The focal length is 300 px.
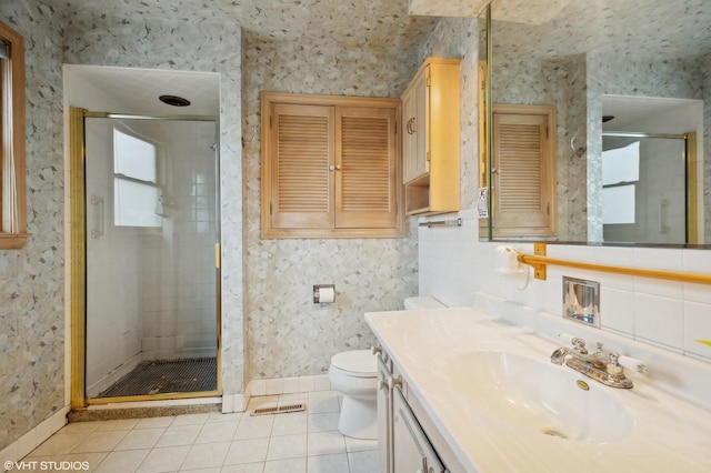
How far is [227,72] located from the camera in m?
2.03

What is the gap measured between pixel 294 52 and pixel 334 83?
14.2 inches

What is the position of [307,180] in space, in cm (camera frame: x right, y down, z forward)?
(-36, -42, 229)

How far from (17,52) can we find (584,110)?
8.57ft

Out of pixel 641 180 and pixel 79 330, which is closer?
pixel 641 180

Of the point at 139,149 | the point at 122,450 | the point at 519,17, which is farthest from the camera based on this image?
the point at 139,149

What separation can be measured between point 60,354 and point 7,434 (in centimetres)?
46

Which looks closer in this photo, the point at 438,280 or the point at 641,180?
the point at 641,180

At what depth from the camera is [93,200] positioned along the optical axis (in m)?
2.15

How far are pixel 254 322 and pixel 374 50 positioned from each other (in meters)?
2.25

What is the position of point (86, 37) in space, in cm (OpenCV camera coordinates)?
(-174, -129, 197)

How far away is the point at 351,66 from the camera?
2.33 metres

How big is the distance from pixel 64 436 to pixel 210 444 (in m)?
0.89

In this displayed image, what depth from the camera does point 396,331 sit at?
1094mm

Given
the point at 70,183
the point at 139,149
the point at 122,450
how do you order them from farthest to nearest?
the point at 139,149 → the point at 70,183 → the point at 122,450

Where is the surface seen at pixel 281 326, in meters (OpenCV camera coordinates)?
(-0.56, 0.68, 2.29)

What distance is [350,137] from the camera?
234 centimetres

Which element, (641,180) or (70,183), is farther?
(70,183)

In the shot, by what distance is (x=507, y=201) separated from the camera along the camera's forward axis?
1.36m

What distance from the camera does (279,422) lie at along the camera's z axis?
1927 mm

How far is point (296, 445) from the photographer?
5.58ft

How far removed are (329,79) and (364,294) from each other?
168cm

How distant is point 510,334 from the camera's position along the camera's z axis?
1066mm
